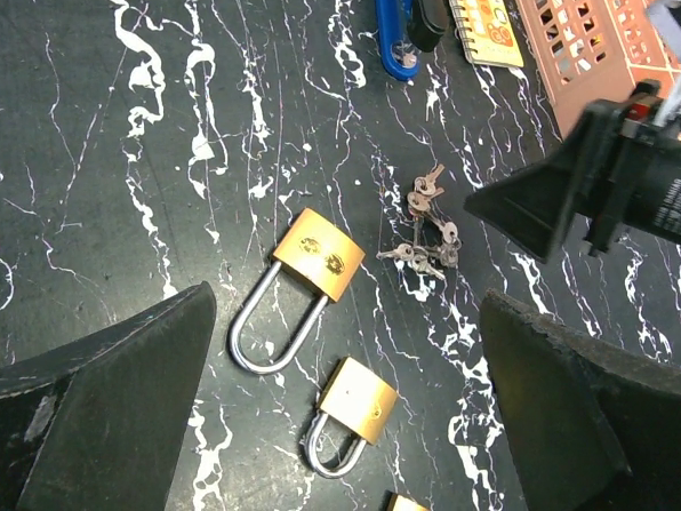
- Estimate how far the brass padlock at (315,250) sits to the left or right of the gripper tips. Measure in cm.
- 2.2 cm to the left.
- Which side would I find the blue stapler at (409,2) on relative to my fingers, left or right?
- Right.
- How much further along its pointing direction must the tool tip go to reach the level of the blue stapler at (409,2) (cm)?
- Approximately 32.0 cm.
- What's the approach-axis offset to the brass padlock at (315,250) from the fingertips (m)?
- Approximately 0.113 m.
